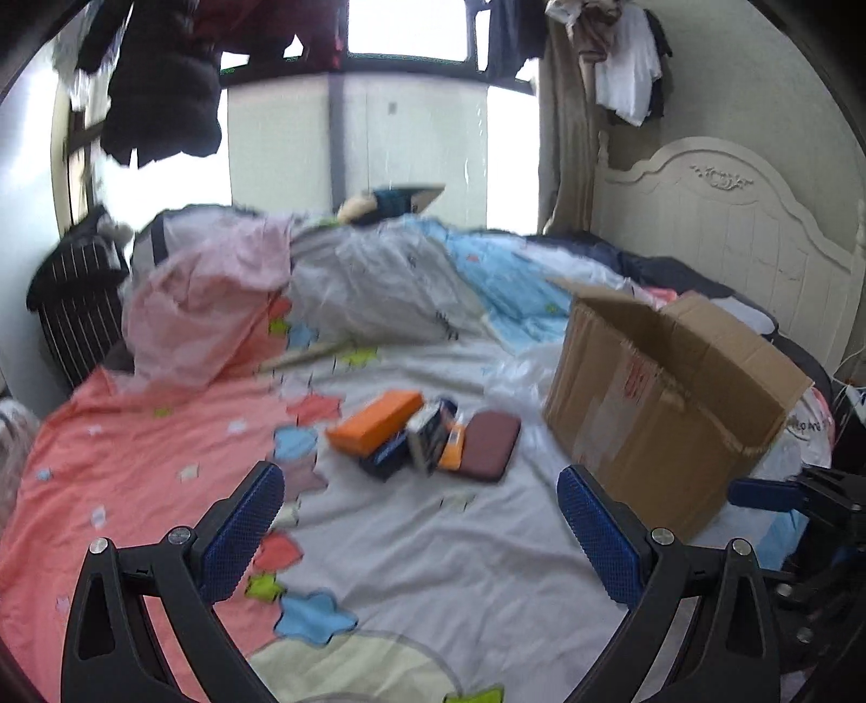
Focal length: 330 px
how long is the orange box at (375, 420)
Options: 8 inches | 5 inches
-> 5 inches
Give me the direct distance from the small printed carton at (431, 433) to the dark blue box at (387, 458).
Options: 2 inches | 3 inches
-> 2 inches
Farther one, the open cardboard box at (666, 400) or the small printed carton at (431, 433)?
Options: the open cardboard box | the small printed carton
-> the small printed carton
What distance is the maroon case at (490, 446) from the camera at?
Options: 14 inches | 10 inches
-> 14 inches
